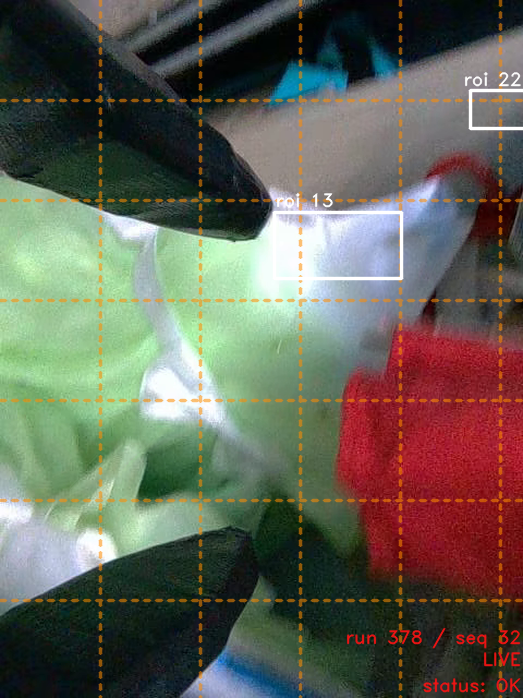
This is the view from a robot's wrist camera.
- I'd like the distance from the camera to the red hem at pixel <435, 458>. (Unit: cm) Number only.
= 9.2
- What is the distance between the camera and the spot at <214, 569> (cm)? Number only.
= 8.5
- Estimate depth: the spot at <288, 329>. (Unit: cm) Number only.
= 28.0
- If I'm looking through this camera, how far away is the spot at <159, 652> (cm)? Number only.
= 6.3
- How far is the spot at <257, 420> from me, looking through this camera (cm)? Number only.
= 33.2
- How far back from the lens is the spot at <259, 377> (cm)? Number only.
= 30.9
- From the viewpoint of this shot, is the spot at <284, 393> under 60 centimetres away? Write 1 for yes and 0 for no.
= 1
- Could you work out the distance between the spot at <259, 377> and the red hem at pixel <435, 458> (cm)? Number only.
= 22.1
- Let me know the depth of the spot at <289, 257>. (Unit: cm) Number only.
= 26.8
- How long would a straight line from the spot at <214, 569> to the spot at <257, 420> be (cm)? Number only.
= 24.8
